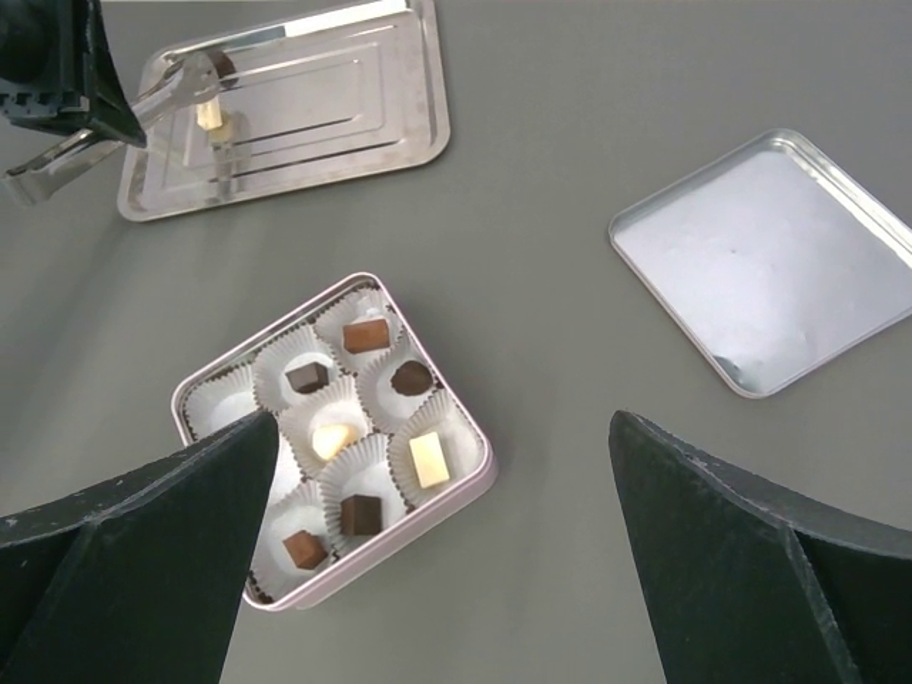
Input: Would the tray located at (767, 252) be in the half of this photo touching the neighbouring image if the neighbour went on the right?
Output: yes
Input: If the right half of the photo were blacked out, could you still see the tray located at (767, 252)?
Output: no
